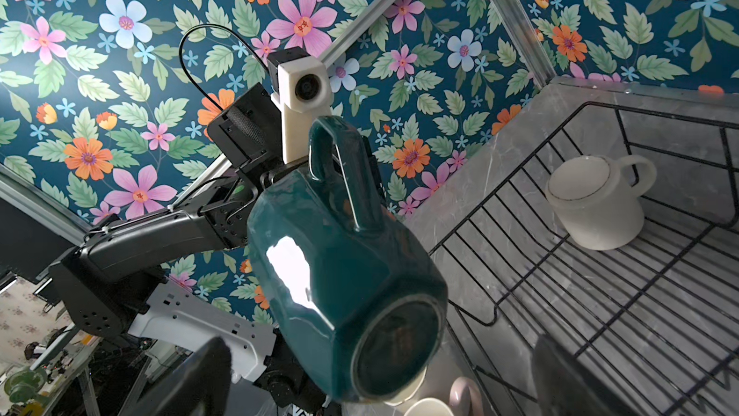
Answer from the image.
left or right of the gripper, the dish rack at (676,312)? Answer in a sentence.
The side of the gripper that the dish rack at (676,312) is on is the right.
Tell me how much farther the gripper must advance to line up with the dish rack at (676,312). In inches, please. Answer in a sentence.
The approach depth from the fingertips to the dish rack at (676,312) is about 6.6 in.
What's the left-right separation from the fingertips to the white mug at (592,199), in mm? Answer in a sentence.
The left/right gap between the gripper fingers and the white mug at (592,199) measures 244 mm to the right.
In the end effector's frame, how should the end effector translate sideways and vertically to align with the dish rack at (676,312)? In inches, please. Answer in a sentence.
The sideways and vertical offset from the gripper's axis to the dish rack at (676,312) is 12.1 in to the right and 6.8 in down.
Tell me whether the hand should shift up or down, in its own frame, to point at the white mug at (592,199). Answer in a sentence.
To aim directly at the white mug at (592,199), the end effector must shift, in its own frame, down.
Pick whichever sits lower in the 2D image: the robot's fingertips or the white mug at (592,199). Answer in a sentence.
In the 2D image, the robot's fingertips appear lower than the white mug at (592,199).
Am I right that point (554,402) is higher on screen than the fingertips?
No.
